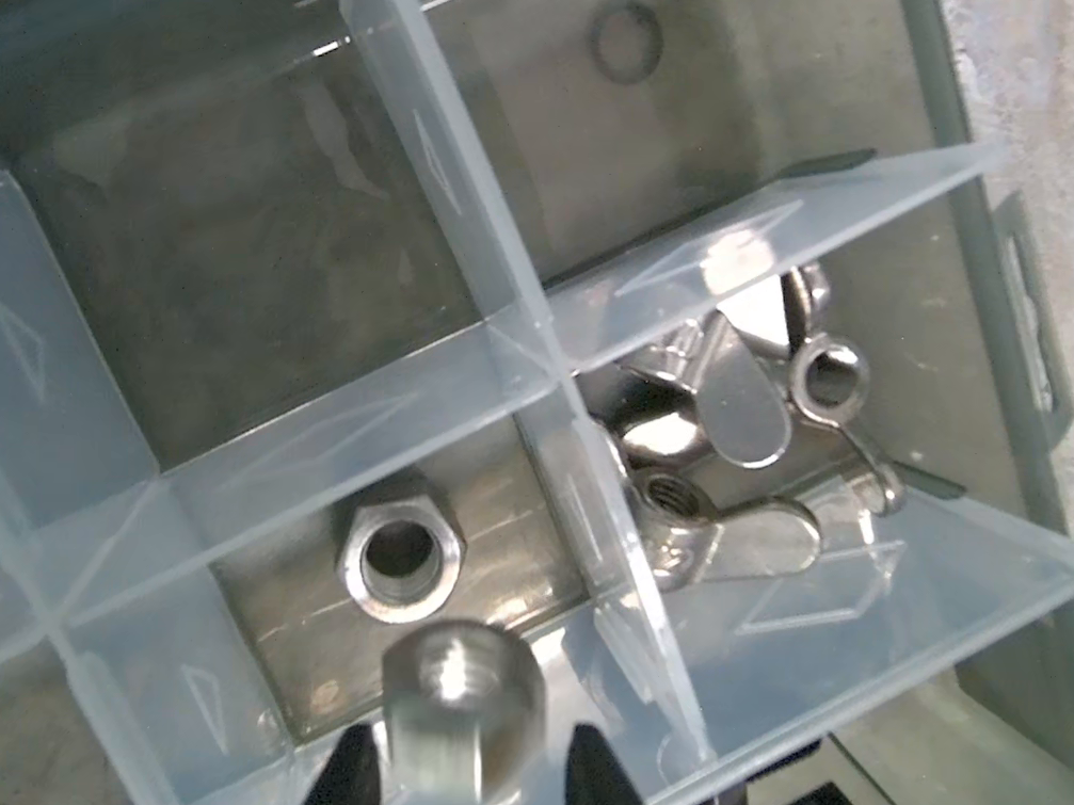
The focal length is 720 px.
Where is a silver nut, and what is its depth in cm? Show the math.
Position in the image: (404, 550)
Edge pixels: (339, 557), (462, 557)
Span in pixels = 462 - 339 = 123 px
Real span: about 2.5 cm
Distance = focal length * real span / span in pixels = 720 * 2.5 / 123 = 14.6 cm
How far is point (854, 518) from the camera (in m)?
0.149
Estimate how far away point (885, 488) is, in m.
0.150
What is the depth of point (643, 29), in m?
0.149
